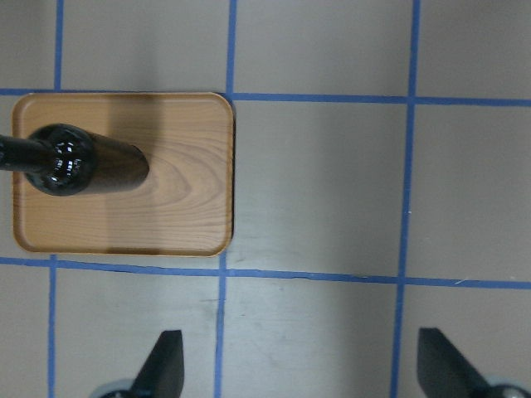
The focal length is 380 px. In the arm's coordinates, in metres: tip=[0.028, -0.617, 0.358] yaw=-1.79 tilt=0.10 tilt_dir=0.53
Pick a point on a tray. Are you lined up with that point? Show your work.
Tray: pixel (177, 215)
Where the gripper would land: (294, 232)
Gap right in the picture ≈ -0.160 m
Gap up in the picture ≈ 0.025 m
Picture right, in the arm's axes = (cos(yaw), sin(yaw)) = (cos(-1.79), sin(-1.79)) = (-0.217, -0.976)
Picture up, in the arm's axes = (-sin(yaw), cos(yaw)) = (0.976, -0.217)
Move = gap right · picture right + gap up · picture up = -0.160 · (-0.217, -0.976) + 0.025 · (0.976, -0.217) = (0.059, 0.151) m
Goal = tip + move = (0.028, -0.617) + (0.059, 0.151) = (0.087, -0.466) m
Length of the move = √(0.059² + 0.151²) = 0.162 m
Lined up (within 0.02 m)? 0.162 ≥ 0.02, so no
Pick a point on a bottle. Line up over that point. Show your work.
Bottle: pixel (65, 161)
Where the gripper would land: (294, 232)
Gap right in the picture ≈ -0.211 m
Gap up in the picture ≈ 0.088 m
Picture right, in the arm's axes = (cos(yaw), sin(yaw)) = (cos(-1.79), sin(-1.79)) = (-0.217, -0.976)
Picture up, in the arm's axes = (-sin(yaw), cos(yaw)) = (0.976, -0.217)
Move = gap right · picture right + gap up · picture up = -0.211 · (-0.217, -0.976) + 0.088 · (0.976, -0.217) = (0.132, 0.187) m
Goal = tip + move = (0.028, -0.617) + (0.132, 0.187) = (0.160, -0.430) m
Length of the move = √(0.132² + 0.187²) = 0.229 m
Already lined up (within 0.02 m)? 0.229 ≥ 0.02, so no
